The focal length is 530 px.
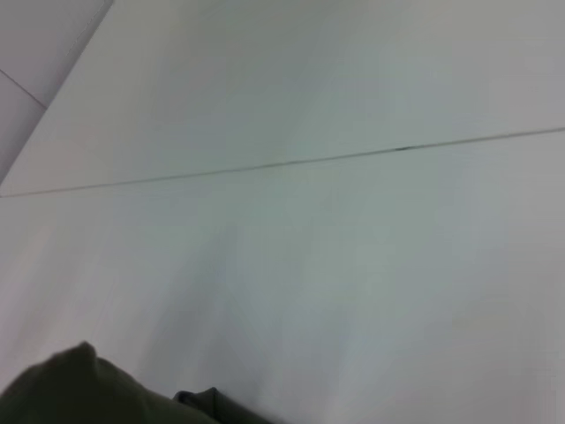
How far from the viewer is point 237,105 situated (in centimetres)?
61.4

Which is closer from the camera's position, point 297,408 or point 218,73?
point 297,408

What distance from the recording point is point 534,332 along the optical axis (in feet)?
0.99

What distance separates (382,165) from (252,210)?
0.13m

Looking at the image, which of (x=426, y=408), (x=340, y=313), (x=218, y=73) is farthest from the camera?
(x=218, y=73)

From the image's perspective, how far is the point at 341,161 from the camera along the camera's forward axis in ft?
1.54

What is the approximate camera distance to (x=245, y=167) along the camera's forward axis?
21.21 inches

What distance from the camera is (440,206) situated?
0.39 meters

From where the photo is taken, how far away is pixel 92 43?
3.393ft

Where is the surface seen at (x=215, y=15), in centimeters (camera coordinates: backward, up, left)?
(-79.1, 29.1, 10.6)

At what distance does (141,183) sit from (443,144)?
365mm

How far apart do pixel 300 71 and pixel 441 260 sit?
30.5cm

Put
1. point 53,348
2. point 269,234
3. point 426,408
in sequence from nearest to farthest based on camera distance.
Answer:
point 426,408, point 269,234, point 53,348

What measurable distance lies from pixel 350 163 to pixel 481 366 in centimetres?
20.8

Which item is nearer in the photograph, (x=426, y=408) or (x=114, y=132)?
(x=426, y=408)

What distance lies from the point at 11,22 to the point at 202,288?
2.453ft

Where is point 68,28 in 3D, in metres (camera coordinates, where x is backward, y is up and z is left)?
(-1.037, 0.355, 0.422)

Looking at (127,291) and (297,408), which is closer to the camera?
(297,408)

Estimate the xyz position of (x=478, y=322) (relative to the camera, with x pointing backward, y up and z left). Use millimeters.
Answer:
(-323, -66, -114)

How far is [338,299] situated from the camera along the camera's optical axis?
0.39 metres

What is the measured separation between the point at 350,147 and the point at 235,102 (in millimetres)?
204

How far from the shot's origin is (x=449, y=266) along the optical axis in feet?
1.16

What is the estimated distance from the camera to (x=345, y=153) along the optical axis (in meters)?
0.47
